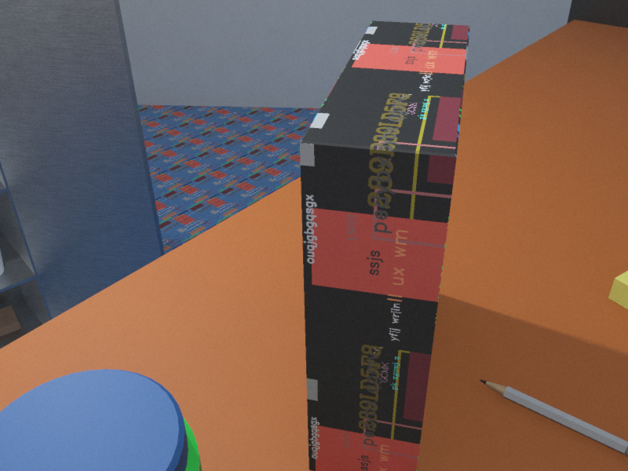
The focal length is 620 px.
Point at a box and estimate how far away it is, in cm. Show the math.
Location: (378, 242)
Edges: (302, 238), (444, 253)
Apparent size = √((444 - 302)² + (253 - 238)²) = 143 px
Real size ≈ 6.0 cm
Distance = focal length · real size / apparent size = 620 · 6.0 / 143 = 26.0 cm
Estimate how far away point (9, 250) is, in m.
1.33
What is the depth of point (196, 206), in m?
2.28
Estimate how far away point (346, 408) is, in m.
0.32
